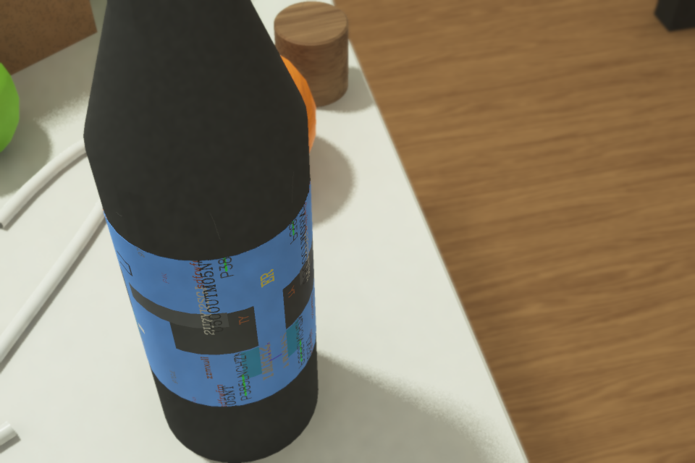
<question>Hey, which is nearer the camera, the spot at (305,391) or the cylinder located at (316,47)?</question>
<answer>The spot at (305,391) is nearer.</answer>
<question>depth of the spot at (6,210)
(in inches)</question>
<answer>Its depth is about 15.5 inches.</answer>
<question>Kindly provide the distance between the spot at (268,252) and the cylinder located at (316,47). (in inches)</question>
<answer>Looks like 8.1 inches.</answer>
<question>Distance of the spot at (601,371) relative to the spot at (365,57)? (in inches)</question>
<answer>Straight line: 36.0 inches.</answer>
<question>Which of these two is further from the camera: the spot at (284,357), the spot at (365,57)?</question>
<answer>It would be the spot at (365,57).</answer>
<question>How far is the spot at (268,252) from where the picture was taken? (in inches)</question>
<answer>Approximately 9.5 inches.</answer>
